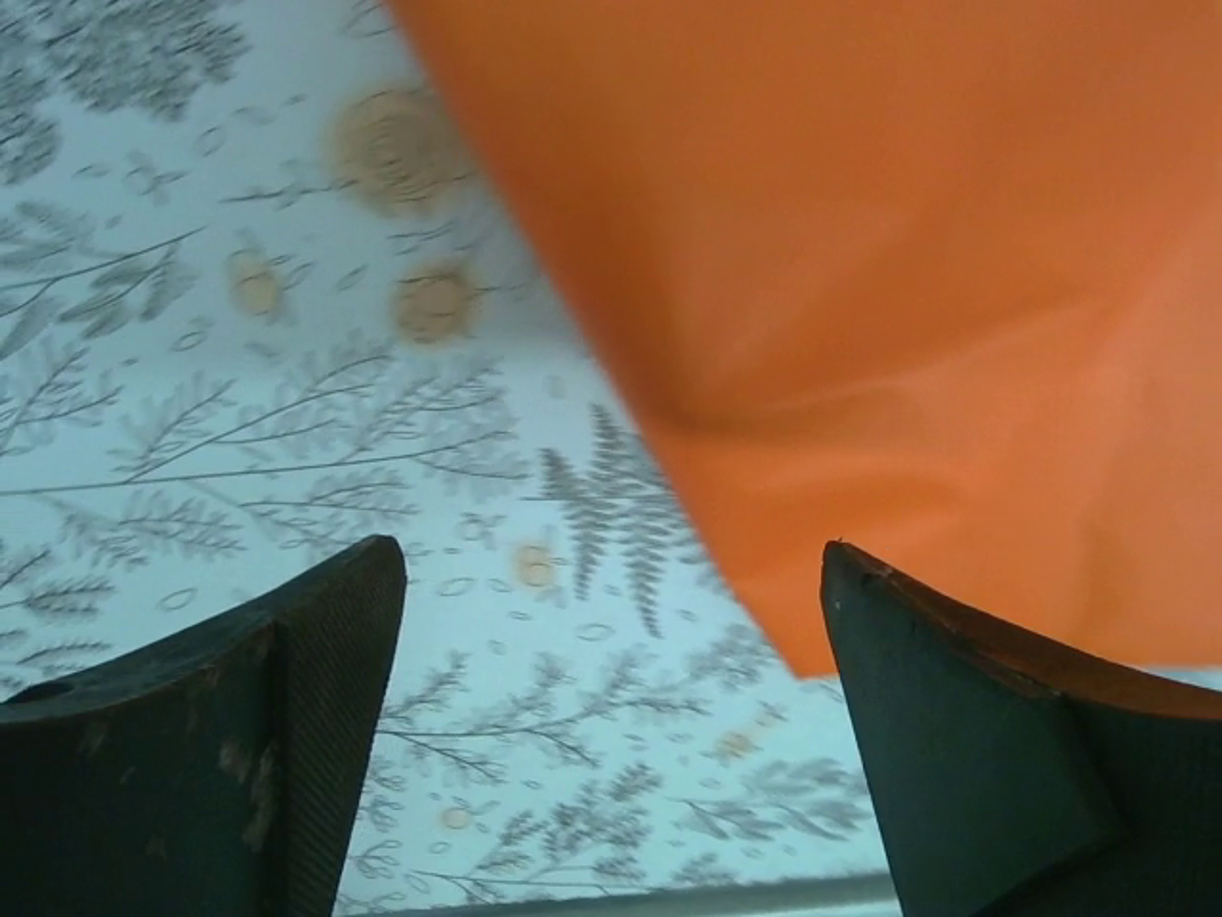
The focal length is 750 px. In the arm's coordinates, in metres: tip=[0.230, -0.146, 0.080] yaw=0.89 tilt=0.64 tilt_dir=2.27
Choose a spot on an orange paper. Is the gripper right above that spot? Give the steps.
Orange paper: at (884, 253)
Going straight down, the gripper lands at: (577, 466)
Error right in the image ≈ 0.082 m
Error up in the image ≈ 0.060 m
Image right, in the arm's axes = (cos(yaw), sin(yaw)) = (cos(0.89), sin(0.89)) = (0.629, 0.777)
Image up, in the arm's axes = (-sin(yaw), cos(yaw)) = (-0.777, 0.629)
Move = error right * image right + error up * image up = 0.082 * (0.629, 0.777) + 0.060 * (-0.777, 0.629) = (0.005, 0.101) m
New position = tip + move = (0.230, -0.146) + (0.005, 0.101) = (0.235, -0.045) m
Distance to move = sqrt(0.005^2 + 0.101^2) = 0.101 m
Lined up (within 0.02 m)? 0.101 >= 0.02, so no
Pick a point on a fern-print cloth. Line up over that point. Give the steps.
Fern-print cloth: at (287, 339)
Going straight down, the gripper lands at: (577, 466)
Error right in the image ≈ -0.078 m
Error up in the image ≈ 0.037 m
Image right, in the arm's axes = (cos(yaw), sin(yaw)) = (cos(0.89), sin(0.89)) = (0.629, 0.777)
Image up, in the arm's axes = (-sin(yaw), cos(yaw)) = (-0.777, 0.629)
Move = error right * image right + error up * image up = -0.078 * (0.629, 0.777) + 0.037 * (-0.777, 0.629) = (-0.078, -0.037) m
New position = tip + move = (0.230, -0.146) + (-0.078, -0.037) = (0.152, -0.183) m
Distance to move = sqrt((-0.078)^2 + (-0.037)^2) = 0.086 m
Lined up before the move (within 0.02 m)? 0.086 >= 0.02, so no
